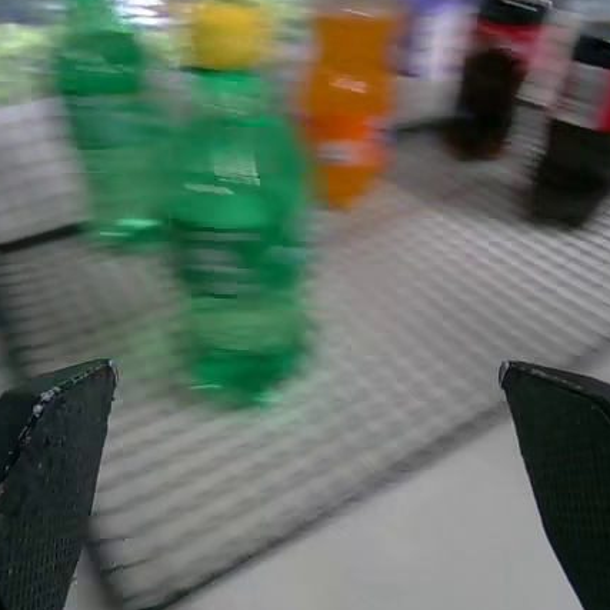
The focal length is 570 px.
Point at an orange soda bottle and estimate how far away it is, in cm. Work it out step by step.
Location: (347, 93)
Opposite edges: (301, 96), (391, 105)
Size in the image = √((391 - 301)² + (105 - 96)²) = 90 px
Actual size ≈ 5.7 cm
Distance from the camera = focal length × actual size / size in the image = 570 × 5.7 / 90 = 36.1 cm
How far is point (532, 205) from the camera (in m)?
0.35
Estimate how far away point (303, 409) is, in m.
0.26
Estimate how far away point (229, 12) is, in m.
0.17
